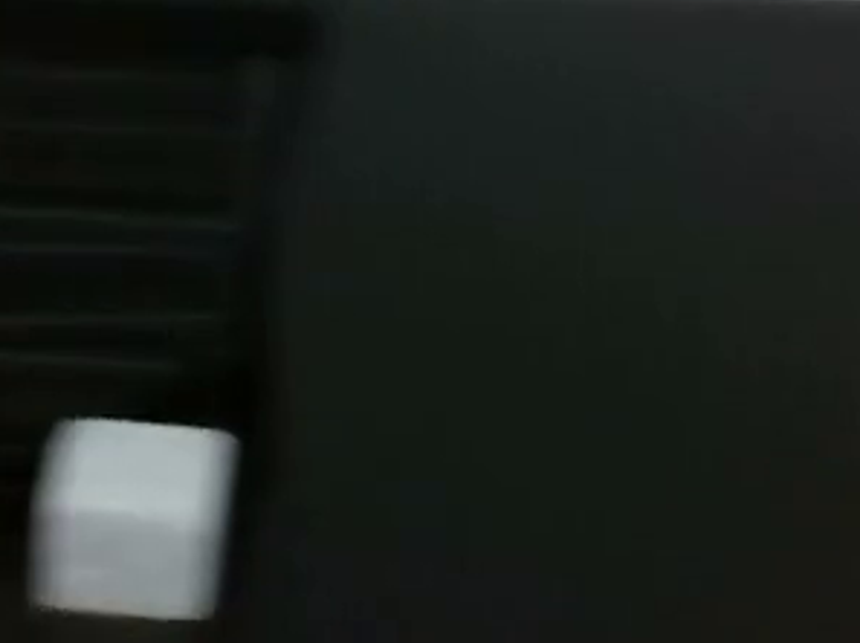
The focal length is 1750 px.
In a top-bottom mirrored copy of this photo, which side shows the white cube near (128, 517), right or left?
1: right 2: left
2
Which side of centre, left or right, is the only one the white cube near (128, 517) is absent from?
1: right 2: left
1
